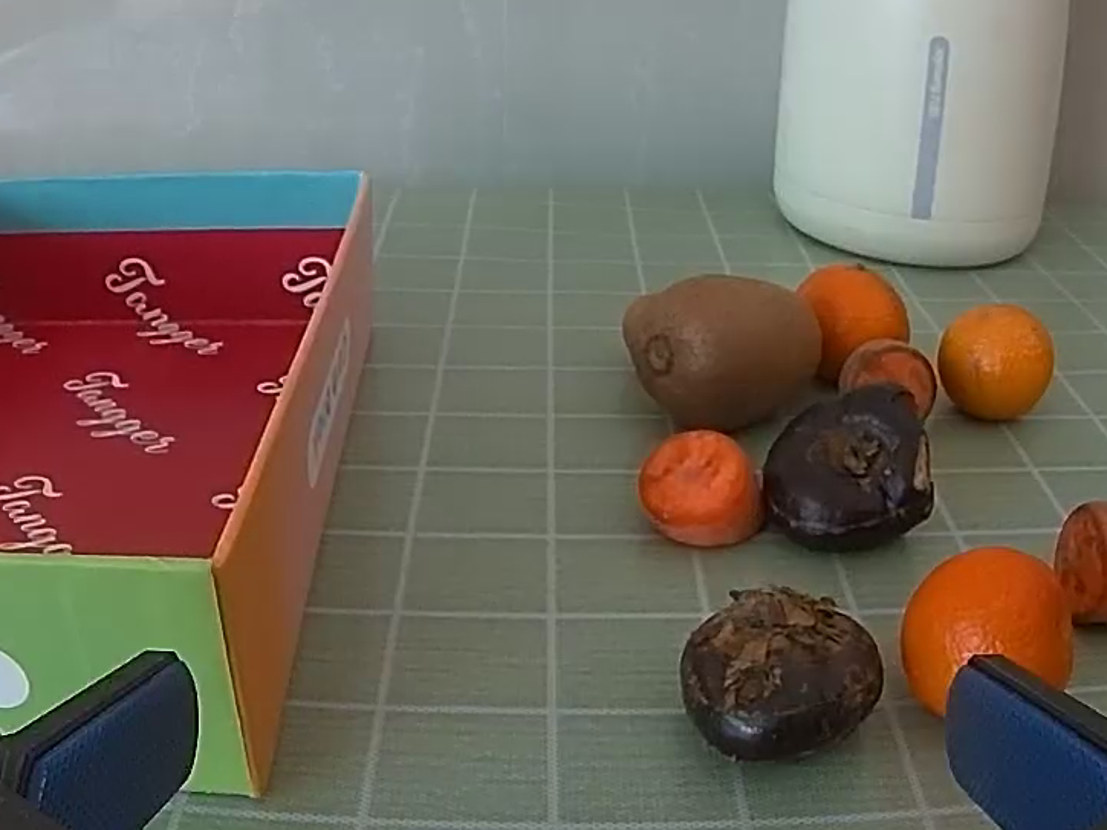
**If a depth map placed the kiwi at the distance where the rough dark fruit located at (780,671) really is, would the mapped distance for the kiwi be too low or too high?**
Too low

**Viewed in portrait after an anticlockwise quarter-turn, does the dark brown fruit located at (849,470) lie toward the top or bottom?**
Top

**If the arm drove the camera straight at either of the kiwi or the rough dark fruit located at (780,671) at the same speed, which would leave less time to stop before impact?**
The rough dark fruit

